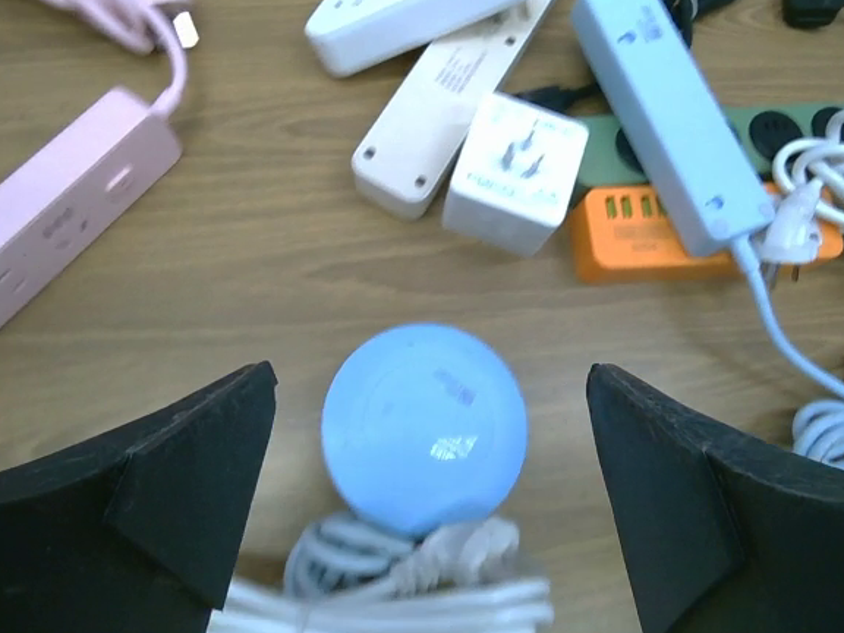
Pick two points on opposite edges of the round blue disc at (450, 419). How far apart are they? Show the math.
Actual size ≈ 10.1 cm
Edge pixels: (324, 455), (523, 399)
Size in the image = √((523 - 324)² + (455 - 399)²) = 207 px
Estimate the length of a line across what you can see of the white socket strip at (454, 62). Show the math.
Actual size ≈ 4.6 cm
Edge pixels: (428, 46), (495, 88)
Size in the image = √((495 - 428)² + (88 - 46)²) = 79 px
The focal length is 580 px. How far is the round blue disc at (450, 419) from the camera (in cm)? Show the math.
Distance = focal length · actual size / size in the image = 580 · 10.1 / 207 = 28.3 cm
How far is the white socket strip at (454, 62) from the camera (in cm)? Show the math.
Distance = focal length · actual size / size in the image = 580 · 4.6 / 79 = 33.8 cm
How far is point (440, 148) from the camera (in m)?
0.317
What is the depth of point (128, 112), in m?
0.286
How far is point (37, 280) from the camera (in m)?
0.291
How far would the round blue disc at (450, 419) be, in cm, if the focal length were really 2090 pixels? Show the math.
Distance = focal length · actual size / size in the image = 2090 · 10.1 / 207 = 102.0 cm
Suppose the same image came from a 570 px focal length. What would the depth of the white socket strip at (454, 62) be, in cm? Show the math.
Distance = focal length · actual size / size in the image = 570 · 4.6 / 79 = 33.2 cm
